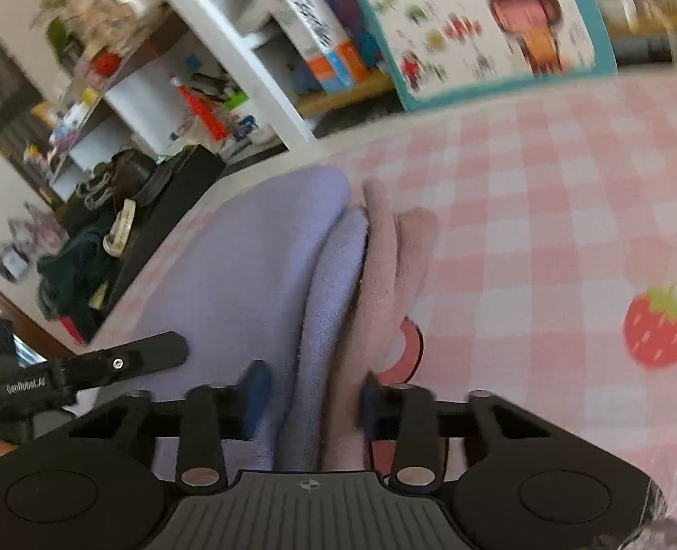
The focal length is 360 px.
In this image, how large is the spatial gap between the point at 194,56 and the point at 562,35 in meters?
0.817

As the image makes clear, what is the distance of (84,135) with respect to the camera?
2.783ft

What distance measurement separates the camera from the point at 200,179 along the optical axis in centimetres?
60.1

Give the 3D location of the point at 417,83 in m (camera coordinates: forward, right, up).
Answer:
(0.348, 0.087, 0.203)

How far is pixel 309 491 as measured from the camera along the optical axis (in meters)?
0.054

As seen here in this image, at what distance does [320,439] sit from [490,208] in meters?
0.172

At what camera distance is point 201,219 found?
0.507 metres

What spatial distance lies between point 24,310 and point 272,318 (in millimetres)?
2547

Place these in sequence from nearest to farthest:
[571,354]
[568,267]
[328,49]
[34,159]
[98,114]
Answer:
1. [571,354]
2. [568,267]
3. [328,49]
4. [98,114]
5. [34,159]

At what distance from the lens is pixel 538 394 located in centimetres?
12.8

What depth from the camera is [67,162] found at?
37.47 inches

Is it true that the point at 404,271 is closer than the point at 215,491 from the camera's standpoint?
No

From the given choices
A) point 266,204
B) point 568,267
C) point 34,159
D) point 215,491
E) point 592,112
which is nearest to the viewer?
point 215,491

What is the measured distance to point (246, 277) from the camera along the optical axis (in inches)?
6.53

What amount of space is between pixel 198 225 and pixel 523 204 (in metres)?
0.431

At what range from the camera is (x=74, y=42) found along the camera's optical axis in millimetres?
745

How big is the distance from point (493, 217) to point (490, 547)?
200 millimetres

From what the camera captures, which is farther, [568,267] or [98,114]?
[98,114]

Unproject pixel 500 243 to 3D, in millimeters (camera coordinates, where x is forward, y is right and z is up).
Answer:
(193, 92, 18)

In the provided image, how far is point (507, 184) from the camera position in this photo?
0.729 feet

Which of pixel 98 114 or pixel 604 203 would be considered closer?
pixel 604 203

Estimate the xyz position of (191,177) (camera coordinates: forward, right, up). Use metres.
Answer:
(0.590, -0.253, 0.172)

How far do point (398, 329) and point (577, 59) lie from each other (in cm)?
30.9
